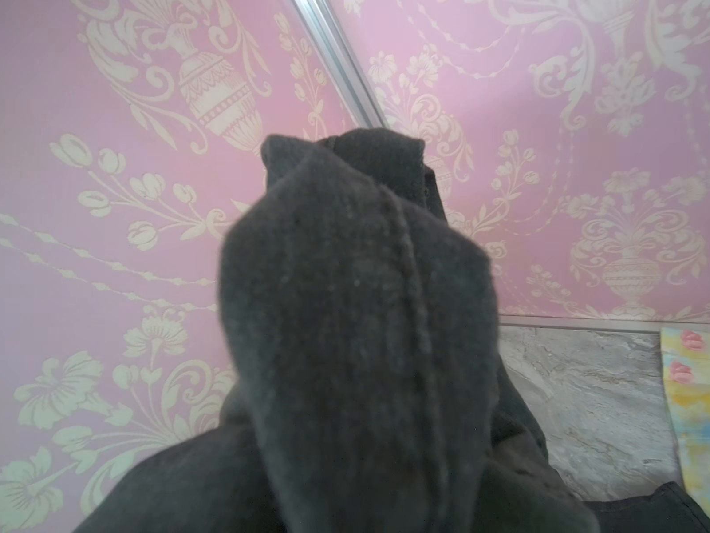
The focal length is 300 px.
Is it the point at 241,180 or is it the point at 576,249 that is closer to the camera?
the point at 241,180

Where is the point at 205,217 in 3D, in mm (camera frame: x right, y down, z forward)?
(-155, -48, 322)

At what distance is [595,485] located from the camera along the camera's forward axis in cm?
44.7

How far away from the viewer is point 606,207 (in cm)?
44.3

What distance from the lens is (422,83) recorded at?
444 mm

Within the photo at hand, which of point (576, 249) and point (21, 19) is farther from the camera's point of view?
point (576, 249)

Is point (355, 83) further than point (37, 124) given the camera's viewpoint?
Yes

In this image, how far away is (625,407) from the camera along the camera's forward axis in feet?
1.59

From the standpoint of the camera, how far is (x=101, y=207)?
10.40 inches

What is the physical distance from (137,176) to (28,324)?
0.13m

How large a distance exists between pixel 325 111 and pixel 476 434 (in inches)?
18.36

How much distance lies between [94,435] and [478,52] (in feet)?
1.83

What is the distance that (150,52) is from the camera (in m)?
0.29

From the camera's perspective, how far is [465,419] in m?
0.06

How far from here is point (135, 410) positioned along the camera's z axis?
0.28 meters

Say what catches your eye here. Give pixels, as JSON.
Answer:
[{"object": "fabric", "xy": [353, 323]}]

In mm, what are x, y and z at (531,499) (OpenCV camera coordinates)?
(36, 44, 59)

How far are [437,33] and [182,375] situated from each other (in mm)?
488
